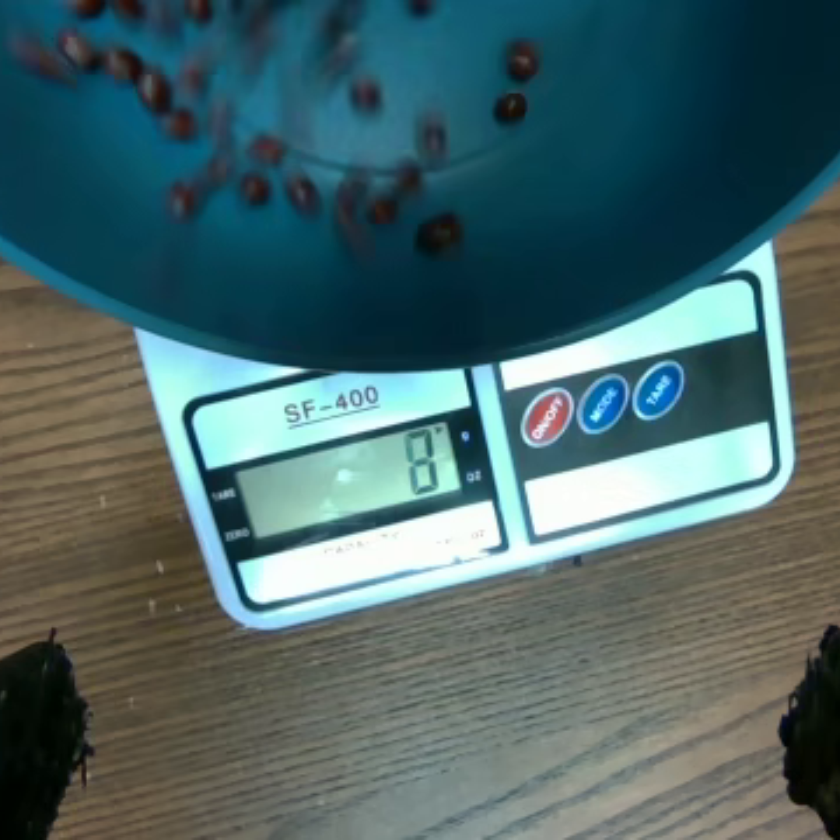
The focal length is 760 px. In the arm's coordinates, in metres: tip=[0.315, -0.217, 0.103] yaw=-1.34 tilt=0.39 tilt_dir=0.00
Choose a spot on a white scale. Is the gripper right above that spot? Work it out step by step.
White scale: at (386, 486)
Going straight down, the gripper lands at: (415, 528)
Error right in the picture ≈ -0.008 m
Error up in the picture ≈ 0.011 m
Picture right, in the arm's axes = (cos(yaw), sin(yaw)) = (cos(-1.34), sin(-1.34)) = (0.229, -0.973)
Picture up, in the arm's axes = (-sin(yaw), cos(yaw)) = (0.973, 0.229)
Move = error right × picture right + error up × picture up = -0.008 × (0.229, -0.973) + 0.011 × (0.973, 0.229) = (0.009, 0.010) m
New position = tip + move = (0.315, -0.217) + (0.009, 0.010) = (0.324, -0.207) m
Length of the move = √(0.009² + 0.010²) = 0.013 m
Lined up (within 0.02 m)? 0.013 < 0.02, so yes
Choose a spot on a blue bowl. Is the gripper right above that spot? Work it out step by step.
Blue bowl: at (712, 103)
Going straight down, the gripper lands at: (415, 528)
Error right in the picture ≈ 0.053 m
Error up in the picture ≈ 0.090 m
Picture right, in the arm's axes = (cos(yaw), sin(yaw)) = (cos(-1.34), sin(-1.34)) = (0.229, -0.973)
Picture up, in the arm's axes = (-sin(yaw), cos(yaw)) = (0.973, 0.229)
Move = error right × picture right + error up × picture up = 0.053 × (0.229, -0.973) + 0.090 × (0.973, 0.229) = (0.100, -0.031) m
New position = tip + move = (0.315, -0.217) + (0.100, -0.031) = (0.415, -0.248) m
Length of the move = √(0.100² + (-0.031)²) = 0.105 m
Lined up (within 0.02 m)? 0.105 ≥ 0.02, so no
